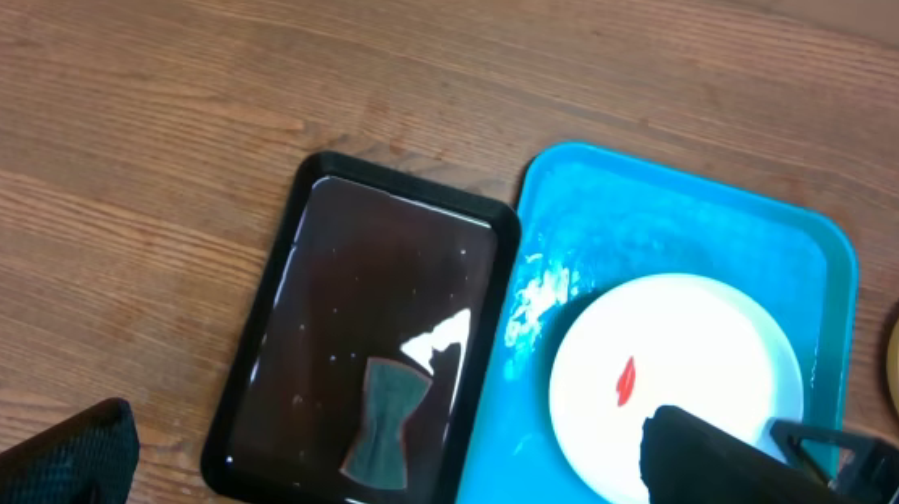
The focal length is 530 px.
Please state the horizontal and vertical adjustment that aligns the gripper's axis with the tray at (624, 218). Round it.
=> 21 centimetres right, then 11 centimetres down
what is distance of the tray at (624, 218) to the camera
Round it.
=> 47 centimetres
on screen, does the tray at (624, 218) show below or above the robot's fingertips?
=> above
